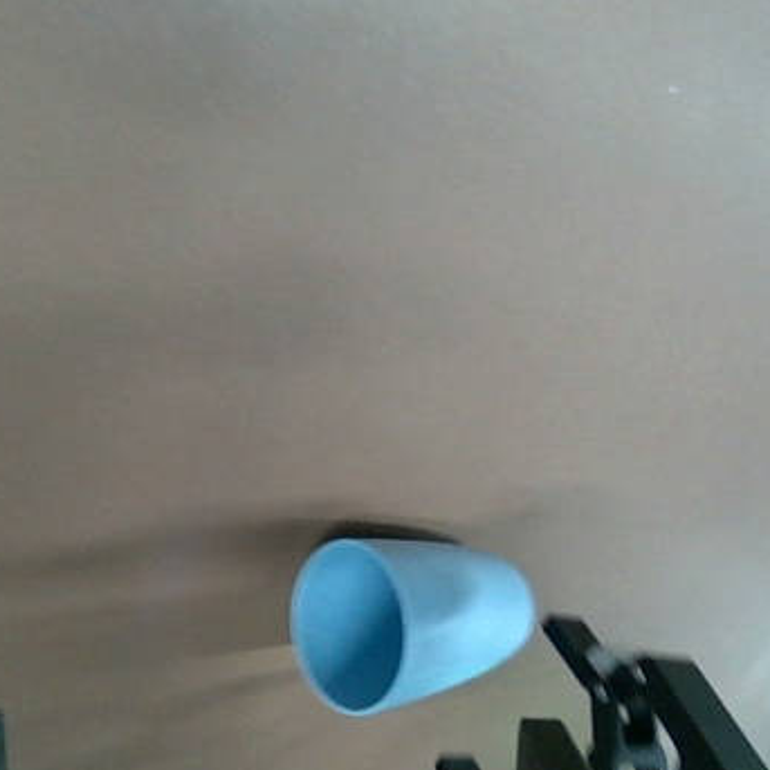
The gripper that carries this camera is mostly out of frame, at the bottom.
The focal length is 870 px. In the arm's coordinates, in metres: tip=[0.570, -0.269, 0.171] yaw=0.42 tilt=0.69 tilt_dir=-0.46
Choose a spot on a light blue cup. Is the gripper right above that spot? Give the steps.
Light blue cup: at (436, 638)
Going straight down, the gripper lands at: (40, 366)
Offset right in the picture ≈ 0.125 m
Offset up in the picture ≈ -0.136 m
Picture right, in the arm's axes = (cos(yaw), sin(yaw)) = (cos(0.42), sin(0.42)) = (0.913, 0.408)
Picture up, in the arm's axes = (-sin(yaw), cos(yaw)) = (-0.408, 0.913)
Move = offset right × picture right + offset up × picture up = 0.125 × (0.913, 0.408) + (-0.136) × (-0.408, 0.913) = (0.170, -0.073) m
New position = tip + move = (0.570, -0.269) + (0.170, -0.073) = (0.740, -0.342) m
Distance to move = √(0.170² + (-0.073)²) = 0.185 m
Lined up (within 0.02 m)? 0.185 ≥ 0.02, so no
